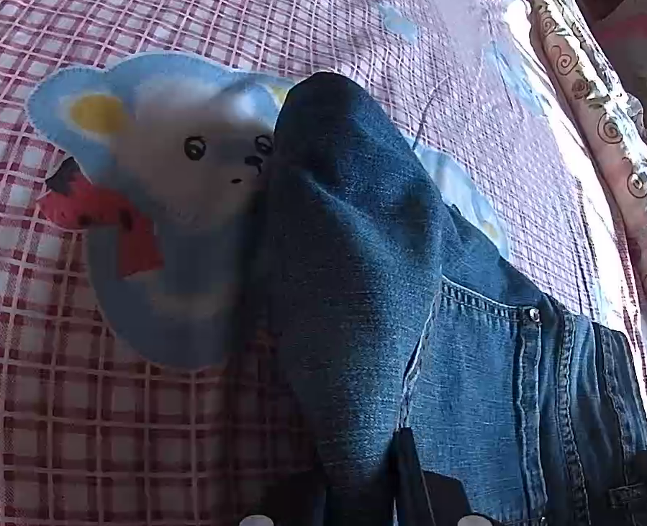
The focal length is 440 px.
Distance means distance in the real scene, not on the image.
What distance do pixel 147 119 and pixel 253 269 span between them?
0.078m

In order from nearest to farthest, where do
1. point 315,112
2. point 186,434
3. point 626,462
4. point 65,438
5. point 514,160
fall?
point 65,438, point 186,434, point 315,112, point 626,462, point 514,160

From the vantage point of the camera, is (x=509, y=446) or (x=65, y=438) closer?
(x=65, y=438)

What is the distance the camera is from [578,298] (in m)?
0.389

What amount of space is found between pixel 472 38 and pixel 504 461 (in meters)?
0.491

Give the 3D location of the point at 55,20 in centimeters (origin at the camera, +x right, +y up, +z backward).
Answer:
(-12.4, 11.7, -15.5)

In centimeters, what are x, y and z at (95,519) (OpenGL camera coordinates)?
(-7.0, -7.2, -10.3)

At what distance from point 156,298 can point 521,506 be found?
189 millimetres

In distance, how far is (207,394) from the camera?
0.142 meters

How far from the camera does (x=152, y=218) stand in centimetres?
15.4

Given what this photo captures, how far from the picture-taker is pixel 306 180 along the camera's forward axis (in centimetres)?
14.2

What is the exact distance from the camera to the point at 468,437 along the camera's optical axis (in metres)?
0.167

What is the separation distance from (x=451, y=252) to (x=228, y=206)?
9.9cm

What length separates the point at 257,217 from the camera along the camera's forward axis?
7.19 inches

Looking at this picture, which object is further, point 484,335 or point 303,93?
point 484,335

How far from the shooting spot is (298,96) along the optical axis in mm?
165

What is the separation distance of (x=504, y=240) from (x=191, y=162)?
0.240 metres

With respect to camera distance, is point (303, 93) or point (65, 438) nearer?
point (65, 438)

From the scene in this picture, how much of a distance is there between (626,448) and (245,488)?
0.856 feet

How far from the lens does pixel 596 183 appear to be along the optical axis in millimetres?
610

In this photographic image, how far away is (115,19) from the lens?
0.175m

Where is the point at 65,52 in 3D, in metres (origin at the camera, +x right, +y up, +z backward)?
(-0.112, 0.096, -0.154)

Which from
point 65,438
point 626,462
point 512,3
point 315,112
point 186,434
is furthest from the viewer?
point 512,3
